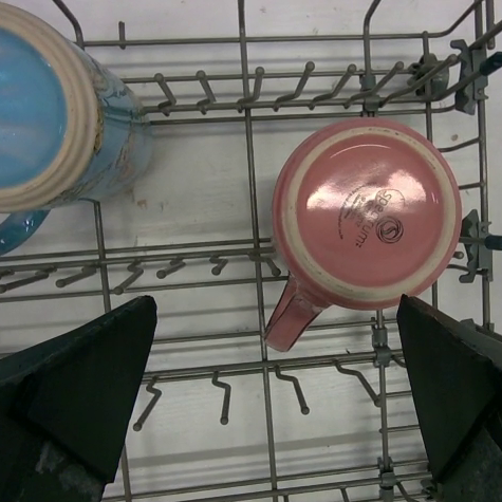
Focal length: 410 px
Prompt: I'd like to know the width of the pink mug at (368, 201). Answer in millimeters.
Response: 80mm

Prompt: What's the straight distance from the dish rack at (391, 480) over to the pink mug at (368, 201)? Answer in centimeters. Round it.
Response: 24cm

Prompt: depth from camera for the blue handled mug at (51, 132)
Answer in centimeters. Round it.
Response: 17cm

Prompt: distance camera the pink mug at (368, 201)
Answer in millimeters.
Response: 181mm

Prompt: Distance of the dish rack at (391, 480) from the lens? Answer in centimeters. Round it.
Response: 31cm

